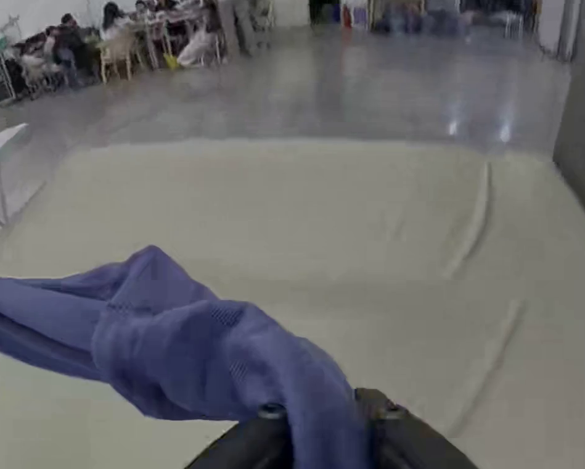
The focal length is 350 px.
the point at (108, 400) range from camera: 55.8 centimeters
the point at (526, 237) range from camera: 73.2 centimeters
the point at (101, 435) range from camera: 50.6 centimeters
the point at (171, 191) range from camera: 105.7 centimeters
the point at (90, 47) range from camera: 442.0 centimeters
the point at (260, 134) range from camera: 246.0 centimeters
